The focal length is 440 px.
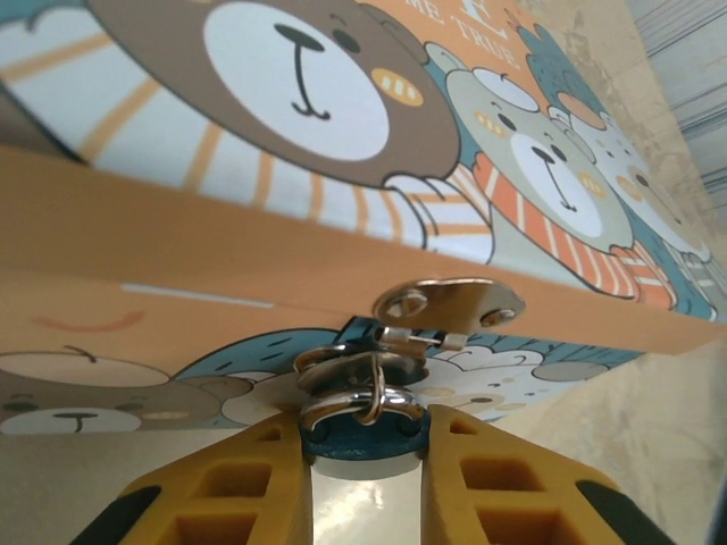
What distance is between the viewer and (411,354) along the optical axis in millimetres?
75

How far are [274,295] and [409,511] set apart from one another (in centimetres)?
14.4

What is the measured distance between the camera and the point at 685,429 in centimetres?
31.8

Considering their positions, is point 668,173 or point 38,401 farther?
point 668,173

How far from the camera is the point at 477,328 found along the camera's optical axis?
0.211ft

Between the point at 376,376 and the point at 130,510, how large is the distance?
3.9cm

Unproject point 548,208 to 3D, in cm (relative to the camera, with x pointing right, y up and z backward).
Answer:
(2.9, 0.9, -6.7)

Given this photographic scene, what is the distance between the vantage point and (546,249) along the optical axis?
0.200 feet

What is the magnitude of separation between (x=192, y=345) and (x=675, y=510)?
34.4cm

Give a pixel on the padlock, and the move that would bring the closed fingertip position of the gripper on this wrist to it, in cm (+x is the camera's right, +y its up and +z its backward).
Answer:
(366,446), offset (0.1, 0.3, 1.5)

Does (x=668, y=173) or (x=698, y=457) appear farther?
(x=668, y=173)

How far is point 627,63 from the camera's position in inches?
17.86

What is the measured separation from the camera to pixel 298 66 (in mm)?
51

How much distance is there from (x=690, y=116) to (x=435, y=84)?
64.8 cm

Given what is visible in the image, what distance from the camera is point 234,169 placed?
0.128 ft

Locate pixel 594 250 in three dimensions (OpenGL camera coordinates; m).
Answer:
(0.037, 0.003, -0.069)

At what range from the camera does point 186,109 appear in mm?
39

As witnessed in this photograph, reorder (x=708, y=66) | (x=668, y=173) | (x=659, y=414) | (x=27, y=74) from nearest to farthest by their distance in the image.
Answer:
(x=27, y=74) → (x=659, y=414) → (x=668, y=173) → (x=708, y=66)
